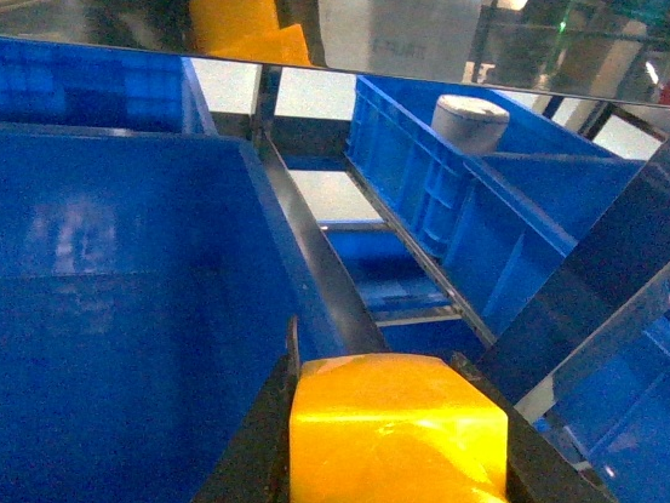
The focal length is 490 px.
> The yellow block at (395, 450) and the surface at (6, 428): distance?
A) 259 mm B) 436 mm
B) 436 mm
> The surface at (194, 388) and the surface at (514, 439): distance?
A) 226 mm B) 120 mm C) 423 mm
C) 423 mm
> The surface at (485, 280) and the surface at (53, 76): distance?
A) 751 mm B) 201 mm C) 389 mm D) 1452 mm
A) 751 mm
> The surface at (72, 486) and the surface at (434, 421): distance?
A) 392 mm B) 633 mm
A) 392 mm
> Is the surface at (485, 280) nearer to the camera than the yellow block at (395, 450), or the other way round?
A) the surface at (485, 280) B) the yellow block at (395, 450)
B) the yellow block at (395, 450)
> Does the camera see the surface at (434, 421) from a shorter distance than the surface at (72, 486)?
A) No B) Yes
B) Yes
> Say the depth of the surface at (514, 439).
A) 186 mm B) 115 mm C) 43 mm D) 71 mm
D) 71 mm
> Depth of the surface at (53, 76) from the viewer?
A) 369 mm B) 3710 mm C) 797 mm D) 1720 mm
C) 797 mm
